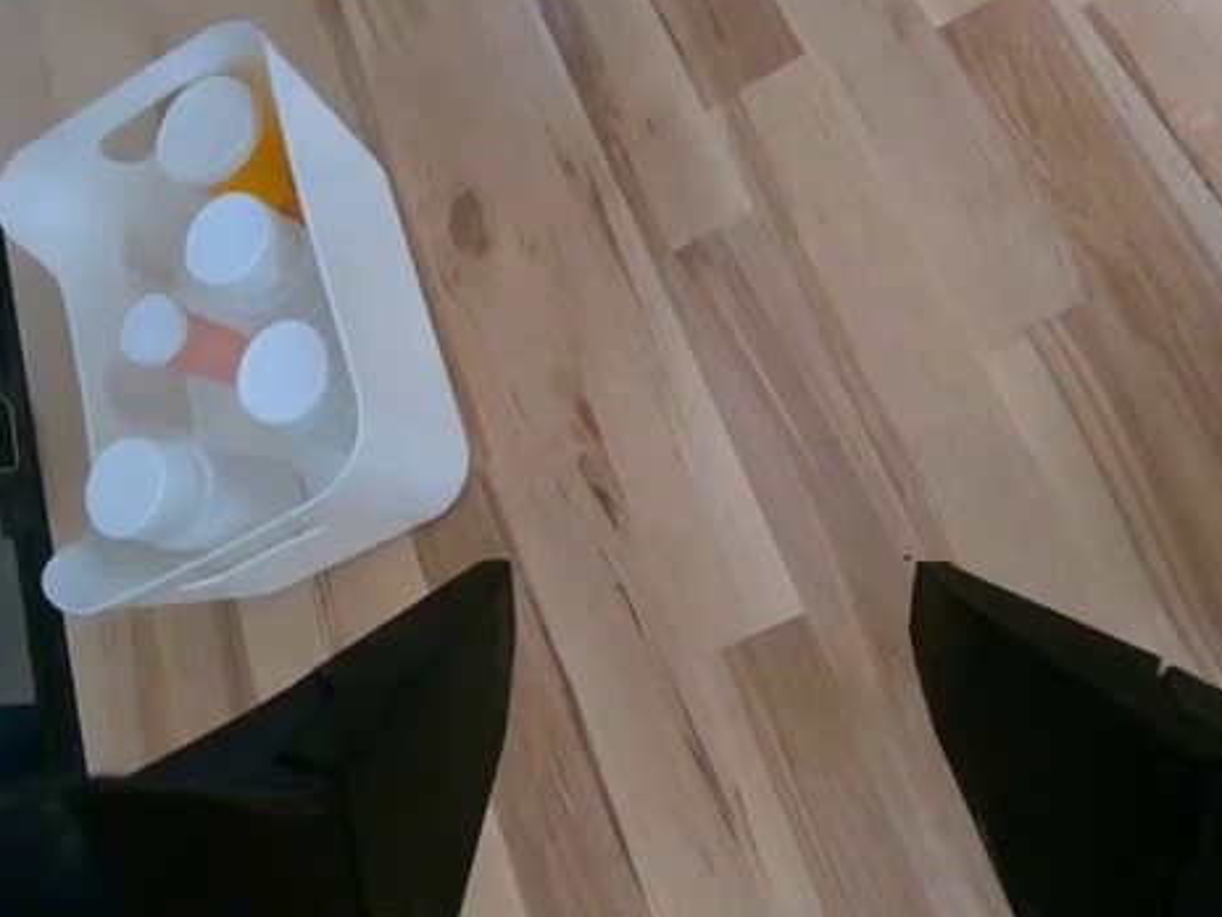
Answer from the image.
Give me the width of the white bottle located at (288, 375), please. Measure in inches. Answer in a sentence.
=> The estimated width of the white bottle located at (288, 375) is 1.5 inches.
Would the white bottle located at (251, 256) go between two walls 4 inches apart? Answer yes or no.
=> Yes.
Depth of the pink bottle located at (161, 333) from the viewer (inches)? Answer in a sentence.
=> The pink bottle located at (161, 333) sits 12.4 inches from the camera.
